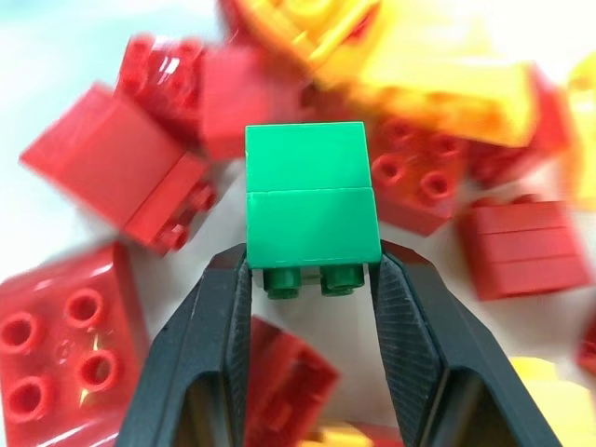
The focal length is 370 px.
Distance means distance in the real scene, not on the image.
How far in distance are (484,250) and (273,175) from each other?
0.218ft

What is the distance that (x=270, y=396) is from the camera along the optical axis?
0.089 metres

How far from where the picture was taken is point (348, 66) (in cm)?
9.6

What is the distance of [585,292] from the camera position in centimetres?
11.4

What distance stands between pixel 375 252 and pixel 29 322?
3.26 inches

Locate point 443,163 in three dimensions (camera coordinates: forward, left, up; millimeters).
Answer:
(105, -43, 17)

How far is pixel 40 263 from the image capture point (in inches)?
4.29

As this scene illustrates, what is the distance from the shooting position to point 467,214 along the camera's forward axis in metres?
0.115

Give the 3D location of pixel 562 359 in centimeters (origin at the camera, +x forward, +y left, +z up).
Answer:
(10.8, -8.0, -4.1)

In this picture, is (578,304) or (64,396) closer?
(64,396)

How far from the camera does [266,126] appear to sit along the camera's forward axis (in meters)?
0.093

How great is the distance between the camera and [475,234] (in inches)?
4.36

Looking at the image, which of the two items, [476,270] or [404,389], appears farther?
[476,270]

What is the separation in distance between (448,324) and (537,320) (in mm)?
69

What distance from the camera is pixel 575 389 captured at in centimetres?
8.8

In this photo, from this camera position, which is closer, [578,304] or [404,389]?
[404,389]

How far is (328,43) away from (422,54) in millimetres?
24

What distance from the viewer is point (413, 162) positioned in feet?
0.345

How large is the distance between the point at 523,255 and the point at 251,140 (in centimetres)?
8.4

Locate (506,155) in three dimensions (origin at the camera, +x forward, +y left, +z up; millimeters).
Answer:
(112, -66, 21)

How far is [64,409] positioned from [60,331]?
0.017 metres
